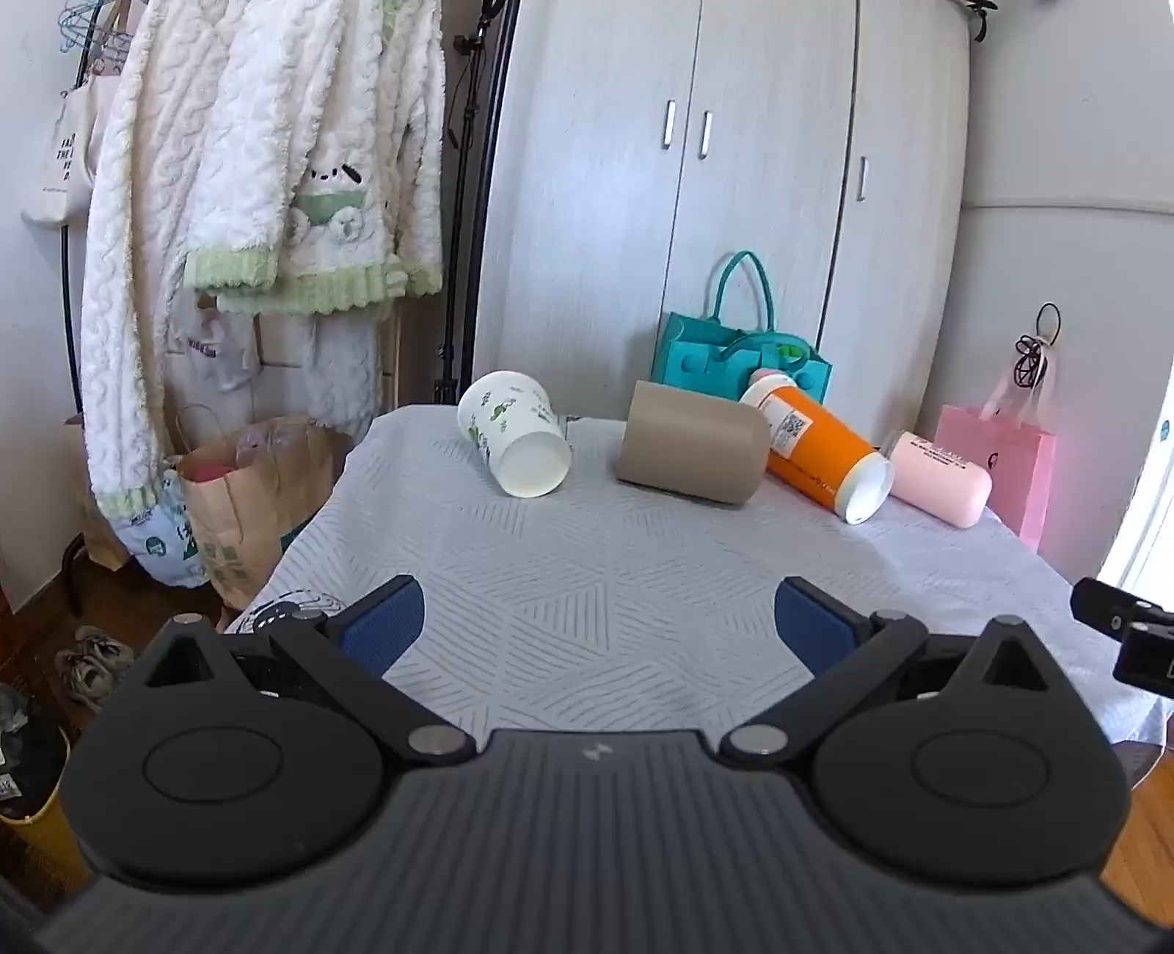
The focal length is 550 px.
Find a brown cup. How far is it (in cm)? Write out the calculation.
Position in the image: (698, 445)
Edges: (626, 429), (766, 461)
Apparent size = √((766 − 626)² + (461 − 429)²) = 144 px
Real size ≈ 10.2 cm
Depth = focal length × real size / apparent size = 550 × 10.2 / 144 = 39.0 cm
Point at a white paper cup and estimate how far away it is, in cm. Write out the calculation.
Position in the image: (507, 415)
Edges: (482, 458), (551, 409)
Apparent size = √((551 − 482)² + (458 − 409)²) = 85 px
Real size ≈ 5.7 cm
Depth = focal length × real size / apparent size = 550 × 5.7 / 85 = 36.9 cm
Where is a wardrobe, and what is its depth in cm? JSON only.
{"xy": [666, 137], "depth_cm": 87.5}
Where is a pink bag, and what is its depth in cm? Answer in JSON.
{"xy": [996, 439], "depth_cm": 82.7}
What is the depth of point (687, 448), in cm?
37.4
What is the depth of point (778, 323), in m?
1.035
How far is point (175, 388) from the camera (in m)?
1.063
